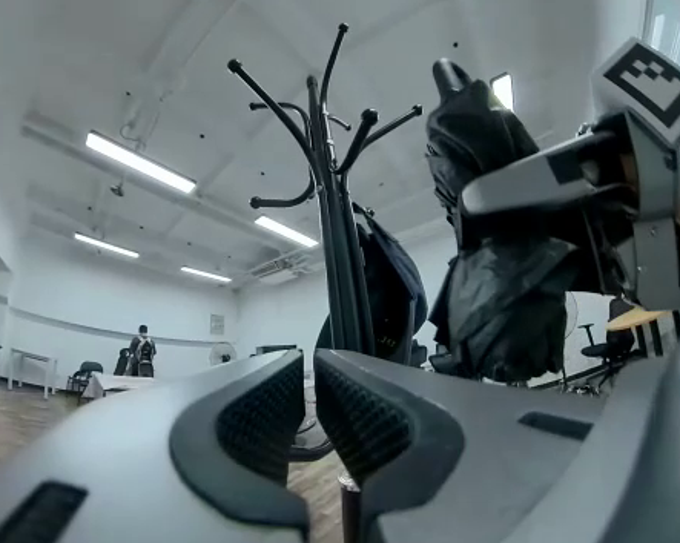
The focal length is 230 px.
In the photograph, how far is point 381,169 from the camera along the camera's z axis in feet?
12.285

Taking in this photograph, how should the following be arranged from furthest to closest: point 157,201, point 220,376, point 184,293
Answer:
1. point 184,293
2. point 157,201
3. point 220,376

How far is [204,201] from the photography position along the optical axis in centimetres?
342.5

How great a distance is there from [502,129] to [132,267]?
270.70 inches

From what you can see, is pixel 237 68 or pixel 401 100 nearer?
pixel 237 68

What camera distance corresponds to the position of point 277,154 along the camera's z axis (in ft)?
9.818

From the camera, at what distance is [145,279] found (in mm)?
4715

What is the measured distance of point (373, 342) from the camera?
27.6 cm

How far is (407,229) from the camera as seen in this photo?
4.649 metres

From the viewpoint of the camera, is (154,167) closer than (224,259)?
Yes

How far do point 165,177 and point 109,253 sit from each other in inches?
168.66

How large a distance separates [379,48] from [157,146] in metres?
3.152

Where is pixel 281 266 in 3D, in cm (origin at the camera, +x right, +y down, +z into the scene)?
(-141.2, -11.5, 551.5)

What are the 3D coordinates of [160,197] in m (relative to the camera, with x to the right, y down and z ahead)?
(-2.910, -1.148, 2.969)

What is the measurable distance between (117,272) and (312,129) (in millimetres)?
6531

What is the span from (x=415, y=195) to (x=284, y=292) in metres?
3.918

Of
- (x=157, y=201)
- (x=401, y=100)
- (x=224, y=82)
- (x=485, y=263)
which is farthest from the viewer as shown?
(x=157, y=201)

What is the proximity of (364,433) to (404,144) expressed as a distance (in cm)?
397.1

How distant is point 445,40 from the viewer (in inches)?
71.31

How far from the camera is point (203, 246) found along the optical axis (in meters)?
4.840

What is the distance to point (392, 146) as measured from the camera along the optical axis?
3.316 meters

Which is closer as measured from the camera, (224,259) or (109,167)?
(109,167)

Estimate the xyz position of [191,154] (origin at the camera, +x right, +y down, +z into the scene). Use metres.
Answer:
(-2.090, -1.628, 2.591)
